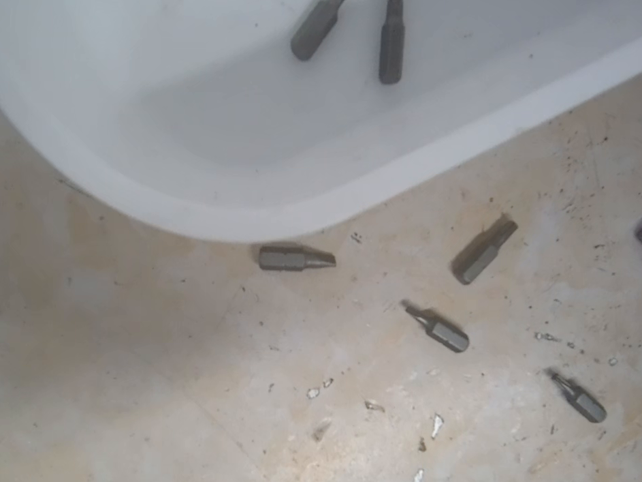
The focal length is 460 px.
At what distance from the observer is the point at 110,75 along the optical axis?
135 millimetres

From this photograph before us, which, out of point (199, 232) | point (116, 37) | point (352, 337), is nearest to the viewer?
point (199, 232)

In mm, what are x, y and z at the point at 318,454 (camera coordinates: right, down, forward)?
(-1, 71, 155)

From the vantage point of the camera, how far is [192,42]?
5.44 inches

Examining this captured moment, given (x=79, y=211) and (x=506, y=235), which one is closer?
(x=79, y=211)

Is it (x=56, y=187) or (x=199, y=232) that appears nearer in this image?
(x=199, y=232)

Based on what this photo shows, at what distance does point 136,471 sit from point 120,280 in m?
0.06

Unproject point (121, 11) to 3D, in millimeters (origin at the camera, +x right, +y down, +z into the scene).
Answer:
(-57, -60, 134)

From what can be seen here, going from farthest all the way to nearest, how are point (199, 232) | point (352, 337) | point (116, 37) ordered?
point (352, 337) → point (116, 37) → point (199, 232)

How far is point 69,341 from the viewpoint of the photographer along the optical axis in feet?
0.45

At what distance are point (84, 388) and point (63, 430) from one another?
0.02 metres

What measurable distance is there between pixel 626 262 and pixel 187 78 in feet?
0.52

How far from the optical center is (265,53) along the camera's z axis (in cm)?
14.2

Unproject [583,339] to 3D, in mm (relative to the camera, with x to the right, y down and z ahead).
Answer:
(93, 34, 170)

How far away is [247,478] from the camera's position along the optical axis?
0.15m

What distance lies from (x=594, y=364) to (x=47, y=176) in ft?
0.64

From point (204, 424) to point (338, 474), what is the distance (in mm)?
51

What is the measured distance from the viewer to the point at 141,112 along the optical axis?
0.449 ft

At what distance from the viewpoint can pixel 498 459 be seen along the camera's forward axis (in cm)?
16.7

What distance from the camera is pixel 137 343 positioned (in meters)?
0.14

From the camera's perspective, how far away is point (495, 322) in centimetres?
16.4

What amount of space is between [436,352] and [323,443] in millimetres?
50

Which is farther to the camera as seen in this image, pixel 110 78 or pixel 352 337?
pixel 352 337
